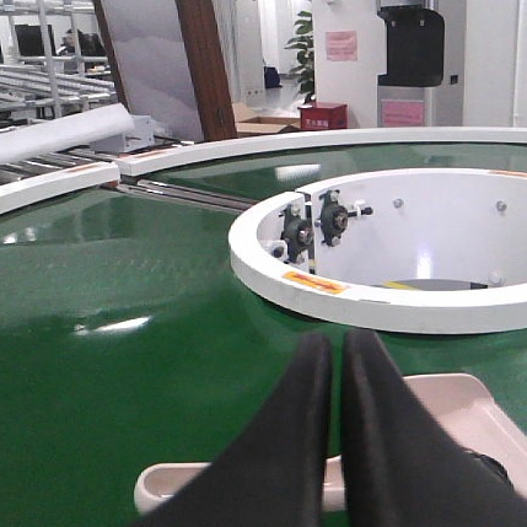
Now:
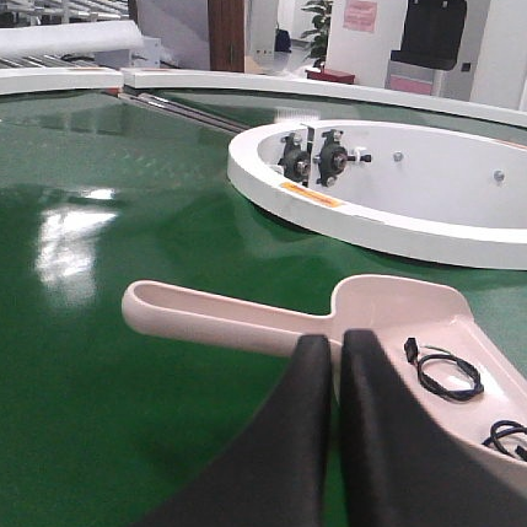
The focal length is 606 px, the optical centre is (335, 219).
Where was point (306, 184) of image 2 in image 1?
[312, 254]
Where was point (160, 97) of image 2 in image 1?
[157, 181]
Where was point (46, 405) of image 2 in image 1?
out of view
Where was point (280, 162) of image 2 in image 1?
[282, 236]
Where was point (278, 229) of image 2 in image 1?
[287, 319]
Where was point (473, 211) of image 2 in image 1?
[482, 245]
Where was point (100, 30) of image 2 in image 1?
[90, 119]
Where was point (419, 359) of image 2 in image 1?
hidden
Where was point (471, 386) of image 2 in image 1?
hidden
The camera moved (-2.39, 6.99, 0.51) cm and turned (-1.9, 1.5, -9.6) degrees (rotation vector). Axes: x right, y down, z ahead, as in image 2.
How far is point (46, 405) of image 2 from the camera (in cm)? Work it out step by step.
Match in image 1: out of view, so can't triangulate
Depth by eye: about 36.0 cm
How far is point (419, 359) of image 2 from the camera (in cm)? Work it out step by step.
Match in image 1: hidden, so can't triangulate
Depth by eye: about 45.4 cm
